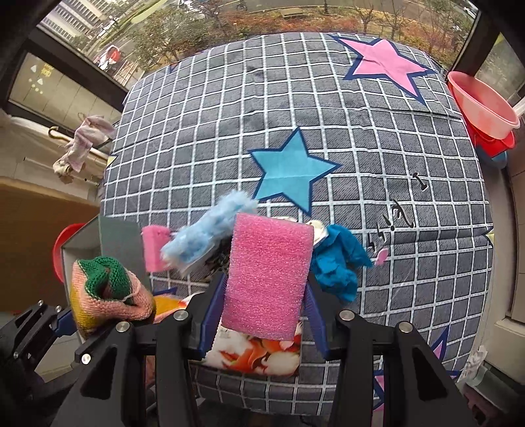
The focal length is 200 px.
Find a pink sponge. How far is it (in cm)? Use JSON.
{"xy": [267, 276], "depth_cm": 10.5}
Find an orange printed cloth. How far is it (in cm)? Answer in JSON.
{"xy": [256, 356], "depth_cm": 19.5}
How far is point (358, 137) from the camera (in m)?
0.259
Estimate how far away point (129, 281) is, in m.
0.105
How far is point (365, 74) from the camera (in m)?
0.261
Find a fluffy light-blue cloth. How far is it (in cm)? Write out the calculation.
Pixel: (210, 233)
Endpoints: (198, 218), (220, 243)
Size in the image = sqrt((220 - 198)^2 + (243 - 218)^2) = 33 px
Physical size: about 3.9 cm
Depth = focal length * physical size / size in the image = 200 * 3.9 / 33 = 23.6 cm
